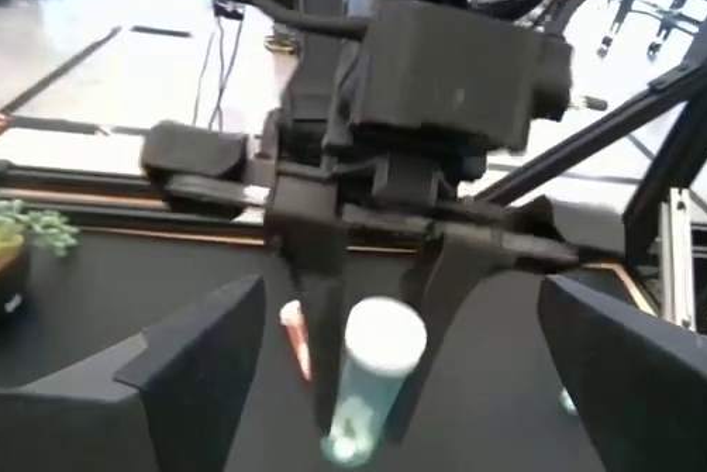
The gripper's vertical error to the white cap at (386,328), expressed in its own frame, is 31 millimetres down.
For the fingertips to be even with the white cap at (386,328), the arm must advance 36 millimetres.
